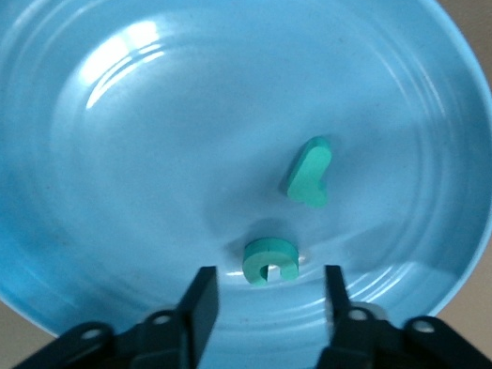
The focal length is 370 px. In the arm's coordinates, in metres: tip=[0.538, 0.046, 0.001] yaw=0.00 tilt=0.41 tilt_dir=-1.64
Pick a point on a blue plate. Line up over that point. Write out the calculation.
Blue plate: pixel (173, 54)
Going straight down, the gripper lands at: (271, 281)
Gap right in the image ~ -0.028 m
Gap up in the image ~ 0.103 m
Image right, in the arm's axes = (cos(yaw), sin(yaw)) = (cos(0.00), sin(0.00)) = (1.000, 0.000)
Image up, in the arm's axes = (-sin(yaw), cos(yaw)) = (0.000, 1.000)
Move = gap right * image right + gap up * image up = -0.028 * (1.000, 0.000) + 0.103 * (0.000, 1.000) = (-0.028, 0.103) m
Goal = tip + move = (0.538, 0.046) + (-0.028, 0.103) = (0.510, 0.149) m
Distance to move = sqrt((-0.028)**2 + 0.103**2) = 0.107 m
Lined up to begin with (within 0.02 m)? 0.107 >= 0.02, so no
